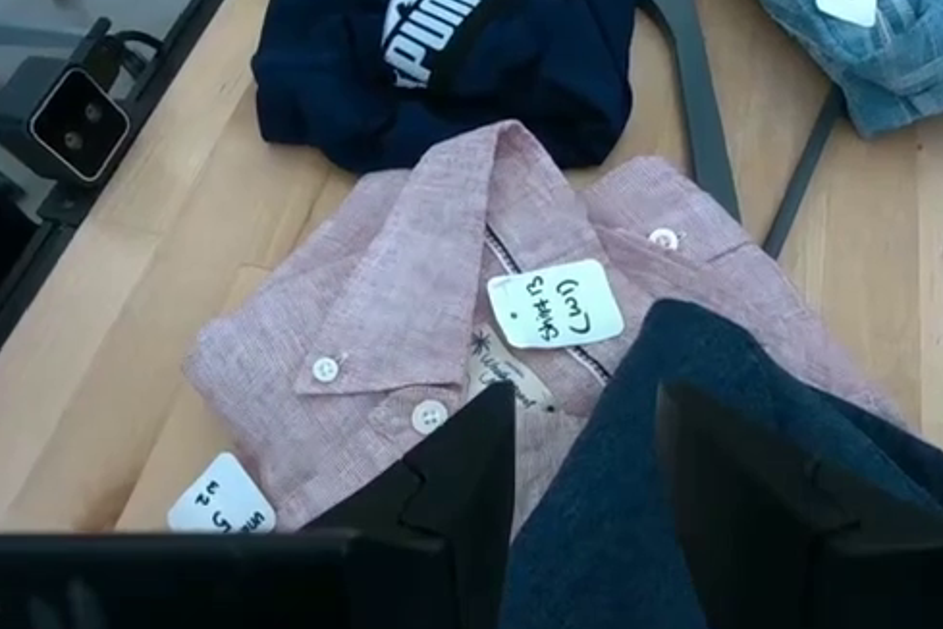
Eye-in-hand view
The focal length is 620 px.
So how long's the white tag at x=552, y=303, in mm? Around 48 millimetres.
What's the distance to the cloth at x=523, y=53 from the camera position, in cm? Around 32 centimetres.
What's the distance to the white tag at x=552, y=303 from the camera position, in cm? Around 25 centimetres.
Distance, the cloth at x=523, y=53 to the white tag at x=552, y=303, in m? Around 0.15 metres.
